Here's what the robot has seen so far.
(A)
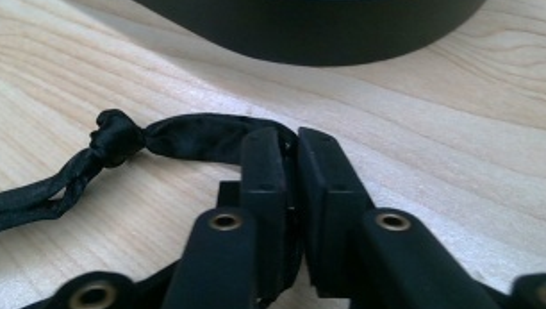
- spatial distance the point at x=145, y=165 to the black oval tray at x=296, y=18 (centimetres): 6.1
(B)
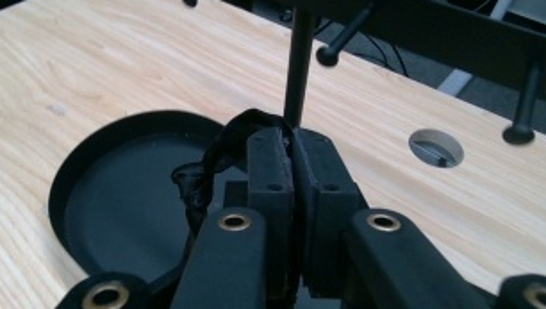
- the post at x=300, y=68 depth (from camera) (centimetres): 21.3
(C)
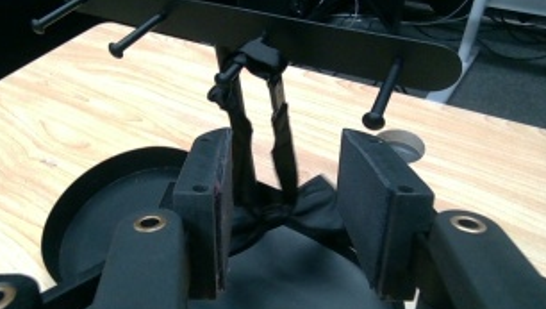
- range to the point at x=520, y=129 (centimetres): 39.1
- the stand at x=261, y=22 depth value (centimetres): 19.0
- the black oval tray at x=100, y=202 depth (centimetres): 36.2
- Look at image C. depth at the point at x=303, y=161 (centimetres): 38.3
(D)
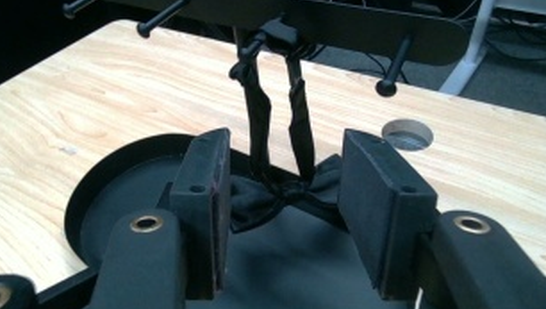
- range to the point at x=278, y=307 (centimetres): 27.7
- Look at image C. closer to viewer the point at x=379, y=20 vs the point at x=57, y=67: point at x=57, y=67
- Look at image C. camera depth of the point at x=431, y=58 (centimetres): 16.5
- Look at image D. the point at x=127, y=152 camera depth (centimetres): 38.2
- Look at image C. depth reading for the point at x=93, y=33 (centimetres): 63.5
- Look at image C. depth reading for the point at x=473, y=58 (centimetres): 156.4
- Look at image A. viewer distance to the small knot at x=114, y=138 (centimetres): 9.3
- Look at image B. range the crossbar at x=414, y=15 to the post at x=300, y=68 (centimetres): 7.0
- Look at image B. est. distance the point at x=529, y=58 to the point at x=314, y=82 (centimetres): 28.3
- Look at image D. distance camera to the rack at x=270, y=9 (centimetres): 20.9
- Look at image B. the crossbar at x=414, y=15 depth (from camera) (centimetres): 15.7
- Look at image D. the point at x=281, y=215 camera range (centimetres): 33.4
